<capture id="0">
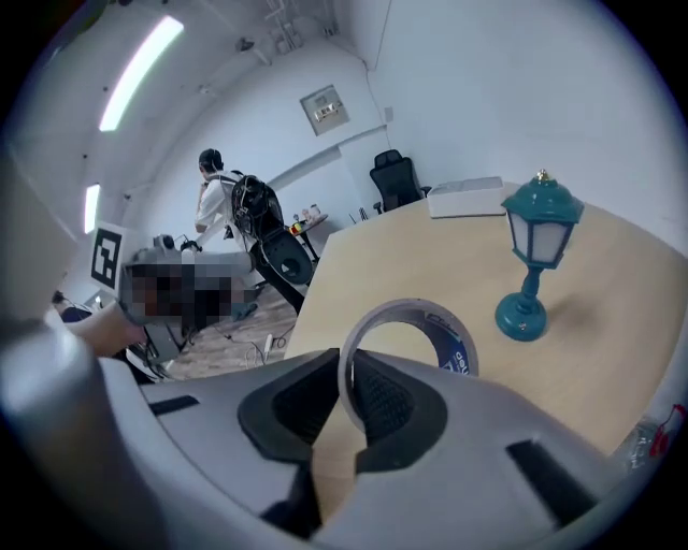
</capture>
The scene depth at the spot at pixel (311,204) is 7.4 ft.
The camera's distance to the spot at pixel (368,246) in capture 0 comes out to 1.9 ft.
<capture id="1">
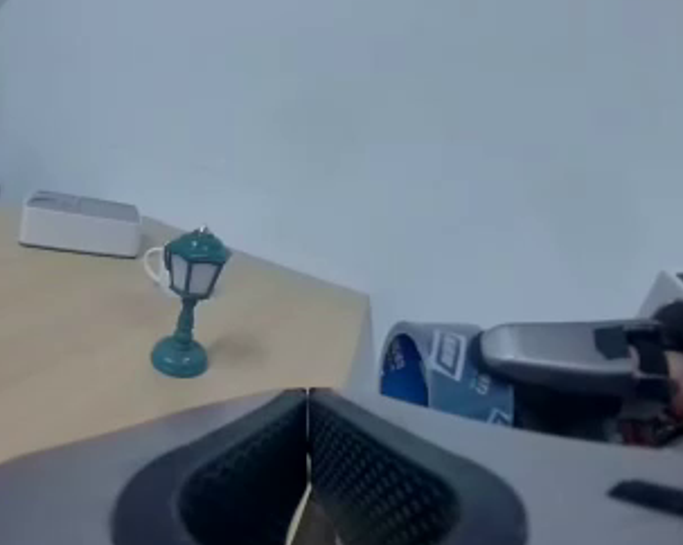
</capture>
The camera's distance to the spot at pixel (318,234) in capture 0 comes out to 8.2 ft.
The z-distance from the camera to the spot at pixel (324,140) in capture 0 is 5.7 ft.
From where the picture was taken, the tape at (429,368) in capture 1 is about 0.6 ft away.
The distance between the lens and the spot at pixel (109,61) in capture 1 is 3.1 ft.
